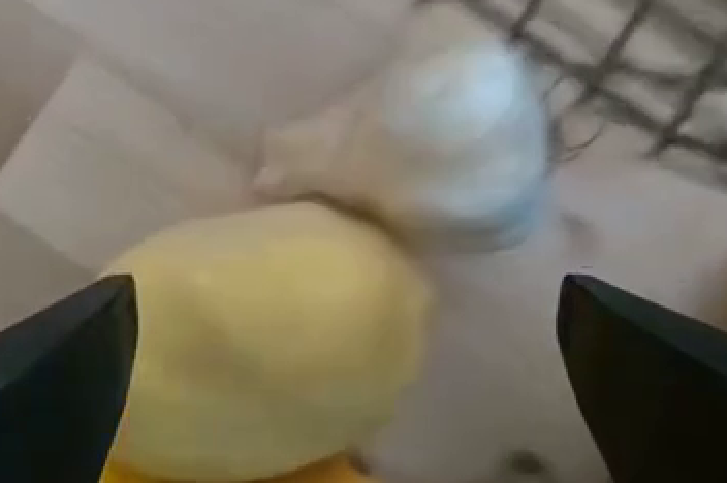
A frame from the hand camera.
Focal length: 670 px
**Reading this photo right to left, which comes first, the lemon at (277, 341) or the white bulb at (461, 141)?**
the white bulb

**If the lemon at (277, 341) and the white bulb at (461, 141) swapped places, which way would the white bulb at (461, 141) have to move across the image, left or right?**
left

